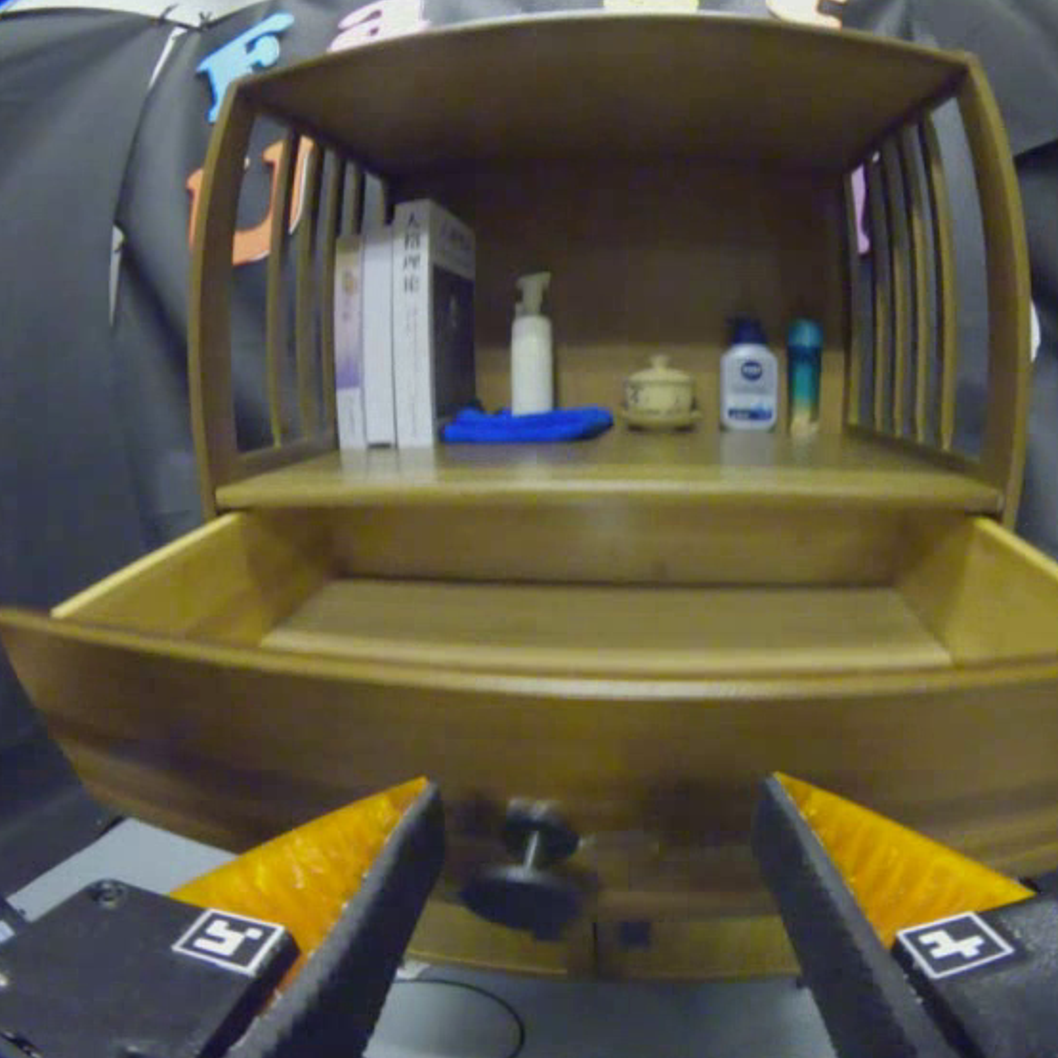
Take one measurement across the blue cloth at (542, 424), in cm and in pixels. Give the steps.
Actual size ≈ 16.1 cm
Edges: (445, 426), (611, 423)
Size in pixels = √((611 - 445)² + (426 - 423)²) = 166 px
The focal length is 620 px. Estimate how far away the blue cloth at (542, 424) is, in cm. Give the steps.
Distance from the camera = focal length × actual size / size in pixels = 620 × 16.1 / 166 = 60.1 cm
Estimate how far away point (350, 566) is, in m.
0.494
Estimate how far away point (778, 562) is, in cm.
46.8
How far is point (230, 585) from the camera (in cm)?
35.2
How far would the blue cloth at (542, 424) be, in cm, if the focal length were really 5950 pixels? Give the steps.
Distance from the camera = focal length × actual size / size in pixels = 5950 × 16.1 / 166 = 577.1 cm
